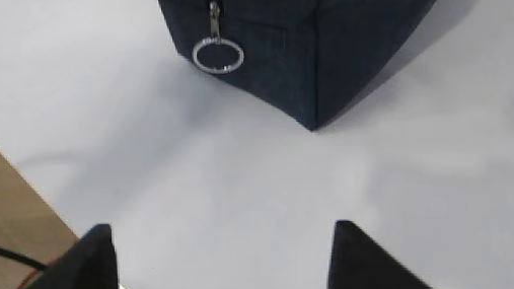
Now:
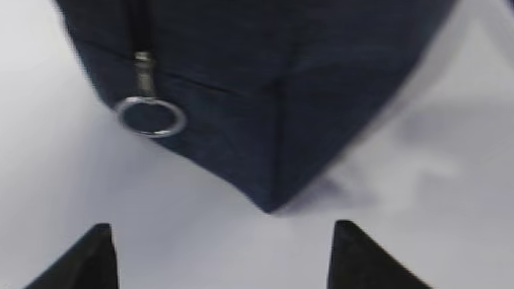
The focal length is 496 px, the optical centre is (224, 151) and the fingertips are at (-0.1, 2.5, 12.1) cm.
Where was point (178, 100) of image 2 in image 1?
[238, 39]
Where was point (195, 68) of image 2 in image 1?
[250, 10]
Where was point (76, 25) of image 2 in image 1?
out of view
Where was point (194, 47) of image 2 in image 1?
out of view
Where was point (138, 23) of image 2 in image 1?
out of view
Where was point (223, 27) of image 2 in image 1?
out of view
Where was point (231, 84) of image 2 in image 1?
[275, 19]
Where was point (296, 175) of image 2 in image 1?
[332, 96]
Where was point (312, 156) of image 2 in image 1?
[344, 80]
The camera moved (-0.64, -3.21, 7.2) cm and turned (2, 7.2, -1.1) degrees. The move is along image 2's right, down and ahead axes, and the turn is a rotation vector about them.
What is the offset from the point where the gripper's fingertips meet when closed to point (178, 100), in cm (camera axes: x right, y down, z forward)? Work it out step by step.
Match in image 1: (238, 39)
Lens distortion: small
Without the rotation = (238, 39) rotated by (-2, -7.2, 1.1) degrees = (178, 56)
Parallax in y = 56 - 100 = -44 px
Pixels from centre = 56 - 151 = -95 px
Depth = (focal length × move down - pixels from centre × move ahead) / parallax = (496 × (-3.21) - (-95) × 7.2) / (-44) = (-1592.16 - (-684)) / (-44) = -908.16 / (-44) = 20.6 cm
Right of the camera = (x - centre x) × depth / focal length = (178 - 224) × 20.6 / 496 = -1.9 cm
Down from the camera = (y - centre y) × depth / focal length = (100 - 151) × 20.6 / 496 = -2.1 cm
Offset = (right, down, depth) - fingertips = (-1.9, -2.1, 20.6) - (-0.1, 2.5, 12.1) = (-1.8, -4.6, 8.5) cm
Between the fingers? no
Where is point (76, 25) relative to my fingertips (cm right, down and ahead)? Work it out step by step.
Match in image 1: out of view, so can't triangulate
Depth ≈ 20.8 cm
Right of the camera = (x - centre x) × depth / focal length = (76 - 224) × 20.8 / 496 = -6.2 cm
Down from the camera = (y - centre y) × depth / focal length = (25 - 151) × 20.8 / 496 = -5.3 cm
Offset = (right, down, depth) - fingertips = (-6.2, -5.3, 20.8) - (-0.1, 2.5, 12.1) = (-6.1, -7.8, 8.7) cm
Between the fingers? no
